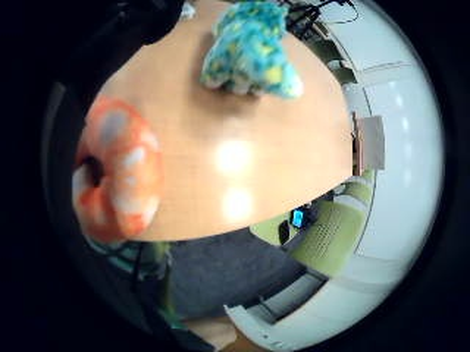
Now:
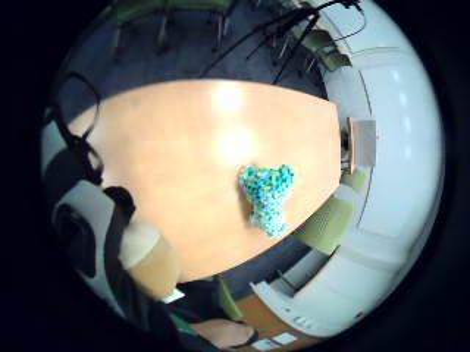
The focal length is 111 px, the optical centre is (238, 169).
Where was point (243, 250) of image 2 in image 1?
[174, 157]
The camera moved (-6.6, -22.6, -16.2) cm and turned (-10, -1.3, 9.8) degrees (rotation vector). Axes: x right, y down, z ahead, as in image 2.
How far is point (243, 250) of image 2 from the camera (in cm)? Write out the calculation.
Match in image 1: (174, 157)
Lens distortion: too large to triangulate
Depth ≈ 24.7 cm
